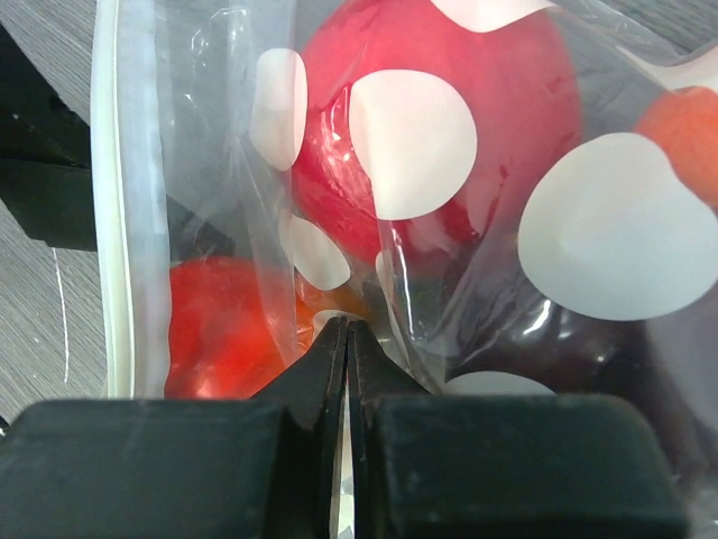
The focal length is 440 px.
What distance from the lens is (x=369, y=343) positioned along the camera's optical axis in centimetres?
11.6

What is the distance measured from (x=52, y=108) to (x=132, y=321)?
75 millimetres

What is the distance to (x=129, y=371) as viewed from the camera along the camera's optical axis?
0.096m

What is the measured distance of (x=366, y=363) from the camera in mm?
100

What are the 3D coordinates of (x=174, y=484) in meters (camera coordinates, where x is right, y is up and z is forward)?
(-0.012, -0.015, 0.031)

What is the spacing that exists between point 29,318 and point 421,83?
271mm

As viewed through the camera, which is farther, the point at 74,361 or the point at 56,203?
the point at 74,361

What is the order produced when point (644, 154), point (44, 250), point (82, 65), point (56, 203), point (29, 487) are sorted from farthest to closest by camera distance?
point (44, 250) > point (82, 65) > point (56, 203) > point (644, 154) > point (29, 487)

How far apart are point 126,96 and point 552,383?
109 mm

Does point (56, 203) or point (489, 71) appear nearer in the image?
point (489, 71)

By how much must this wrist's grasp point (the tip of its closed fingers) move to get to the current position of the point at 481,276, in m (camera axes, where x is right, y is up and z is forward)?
(0.028, 0.017, -0.060)

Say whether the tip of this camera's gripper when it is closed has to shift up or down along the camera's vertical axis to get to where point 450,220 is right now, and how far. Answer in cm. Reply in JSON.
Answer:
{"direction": "up", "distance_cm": 2.9}

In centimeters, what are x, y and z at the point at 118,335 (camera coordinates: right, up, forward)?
(-5.1, -1.3, 9.5)

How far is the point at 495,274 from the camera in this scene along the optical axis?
0.287 feet

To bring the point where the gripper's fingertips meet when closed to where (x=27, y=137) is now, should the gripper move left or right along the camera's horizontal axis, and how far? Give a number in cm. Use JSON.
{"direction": "left", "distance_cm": 8.7}

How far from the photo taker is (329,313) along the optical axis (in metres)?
0.140

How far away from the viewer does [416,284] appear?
0.094 m

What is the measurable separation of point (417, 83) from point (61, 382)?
0.874 feet

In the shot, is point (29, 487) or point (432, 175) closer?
point (29, 487)

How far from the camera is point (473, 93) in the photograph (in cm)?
8.4

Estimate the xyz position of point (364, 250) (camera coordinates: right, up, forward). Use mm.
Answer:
(3, 6, 106)

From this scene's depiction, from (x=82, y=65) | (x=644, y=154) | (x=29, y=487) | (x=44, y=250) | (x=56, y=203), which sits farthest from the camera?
(x=44, y=250)

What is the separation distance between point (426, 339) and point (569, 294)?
0.101ft

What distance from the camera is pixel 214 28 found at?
17.5cm

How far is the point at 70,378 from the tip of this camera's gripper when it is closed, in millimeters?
193

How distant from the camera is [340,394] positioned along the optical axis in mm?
88

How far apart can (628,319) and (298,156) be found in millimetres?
75
